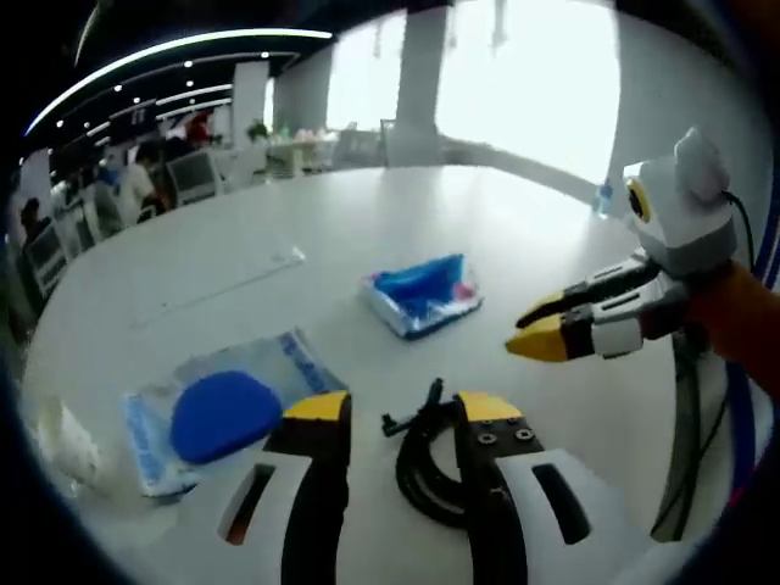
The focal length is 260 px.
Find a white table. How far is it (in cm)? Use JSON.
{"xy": [366, 219], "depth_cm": 53.1}
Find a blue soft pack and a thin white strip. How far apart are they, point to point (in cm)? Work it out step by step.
Blue soft pack: pixel (423, 290), depth ≈ 30.4 cm
Thin white strip: pixel (222, 285), depth ≈ 30.6 cm
Difference across the image ≈ 28.2 cm
Depth difference = 30.6 - 30.4 = 0.2 cm
Straight-line distance = √(difference across the image² + depth difference²) = √(28.2² + 0.2²) = 28.2 cm
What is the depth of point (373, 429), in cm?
18.3
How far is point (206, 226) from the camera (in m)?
0.475
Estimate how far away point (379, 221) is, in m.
0.534
